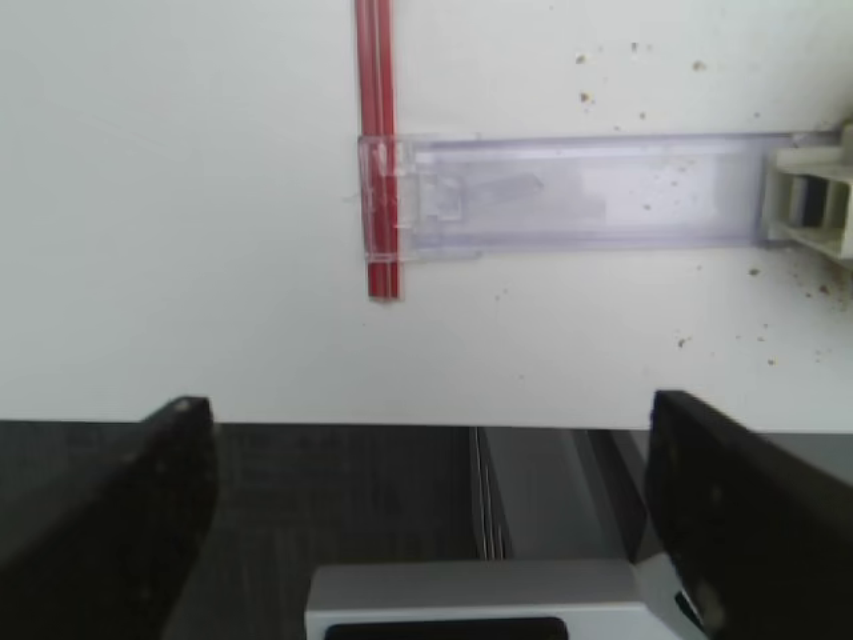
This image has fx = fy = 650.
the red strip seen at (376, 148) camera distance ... 202 mm
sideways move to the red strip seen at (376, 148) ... 16 mm to the left
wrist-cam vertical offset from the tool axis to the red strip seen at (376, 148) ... 37 mm up
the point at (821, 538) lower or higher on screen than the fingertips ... lower
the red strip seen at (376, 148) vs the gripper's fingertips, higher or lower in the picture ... higher
